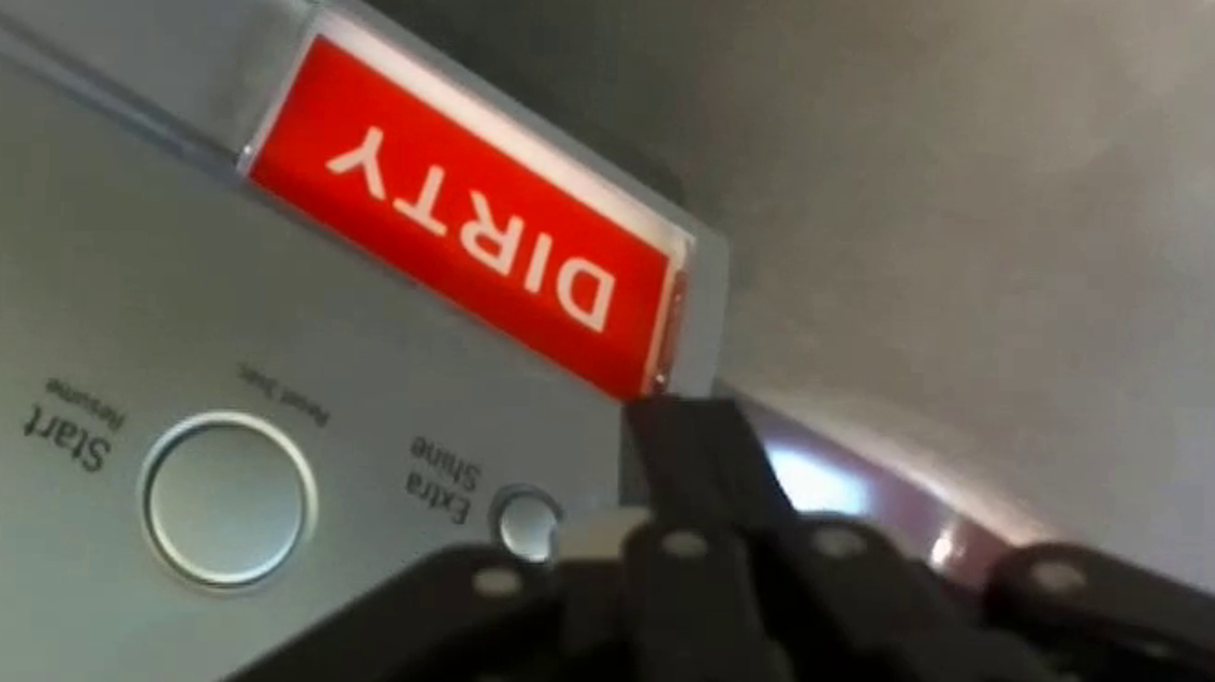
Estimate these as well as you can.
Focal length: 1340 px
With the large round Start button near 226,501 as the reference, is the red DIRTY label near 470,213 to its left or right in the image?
Right.
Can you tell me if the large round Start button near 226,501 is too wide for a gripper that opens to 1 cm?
Yes.
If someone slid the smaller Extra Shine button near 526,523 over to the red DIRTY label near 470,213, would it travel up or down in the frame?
Up.
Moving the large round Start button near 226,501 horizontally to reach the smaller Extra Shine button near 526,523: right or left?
Right.
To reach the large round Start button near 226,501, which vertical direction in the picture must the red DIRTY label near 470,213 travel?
Down.
